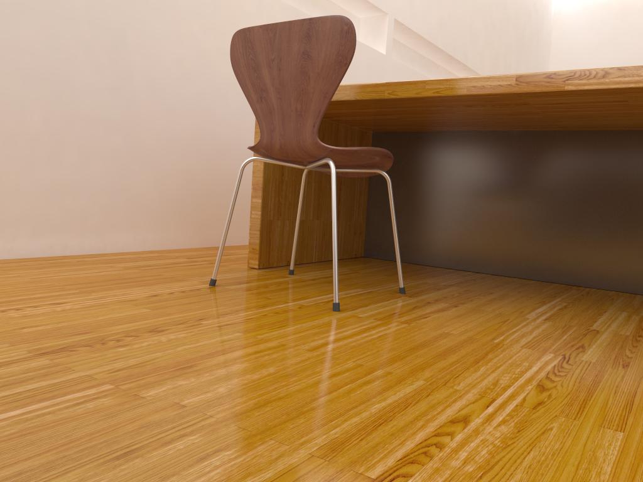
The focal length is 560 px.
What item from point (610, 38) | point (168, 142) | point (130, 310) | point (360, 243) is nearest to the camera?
point (130, 310)

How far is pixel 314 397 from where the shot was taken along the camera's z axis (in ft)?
2.47

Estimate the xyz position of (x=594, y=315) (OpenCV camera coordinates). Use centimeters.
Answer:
(72, 20, 147)

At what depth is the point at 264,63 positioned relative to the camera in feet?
4.64

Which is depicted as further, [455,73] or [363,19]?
[455,73]

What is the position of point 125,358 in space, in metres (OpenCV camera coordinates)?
(-0.30, 0.18, 0.86)

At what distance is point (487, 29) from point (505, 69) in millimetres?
705

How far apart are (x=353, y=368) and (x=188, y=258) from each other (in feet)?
4.33

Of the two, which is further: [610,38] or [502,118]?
[610,38]

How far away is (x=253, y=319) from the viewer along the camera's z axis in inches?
46.3

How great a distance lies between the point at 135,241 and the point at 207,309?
106 cm

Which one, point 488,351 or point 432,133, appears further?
point 432,133

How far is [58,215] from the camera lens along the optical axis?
1.90 m

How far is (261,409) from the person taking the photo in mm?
700

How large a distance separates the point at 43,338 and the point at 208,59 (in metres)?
1.73

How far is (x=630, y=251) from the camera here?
1.91 m

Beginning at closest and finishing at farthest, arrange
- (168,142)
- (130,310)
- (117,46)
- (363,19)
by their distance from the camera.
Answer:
1. (130,310)
2. (117,46)
3. (168,142)
4. (363,19)

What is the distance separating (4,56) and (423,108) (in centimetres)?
130

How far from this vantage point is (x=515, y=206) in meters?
2.13

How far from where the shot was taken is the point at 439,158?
7.50 feet

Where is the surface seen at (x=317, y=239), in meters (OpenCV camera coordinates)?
(-0.02, -0.01, 2.19)

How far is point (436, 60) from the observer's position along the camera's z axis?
4.77m

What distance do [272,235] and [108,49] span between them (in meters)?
0.89
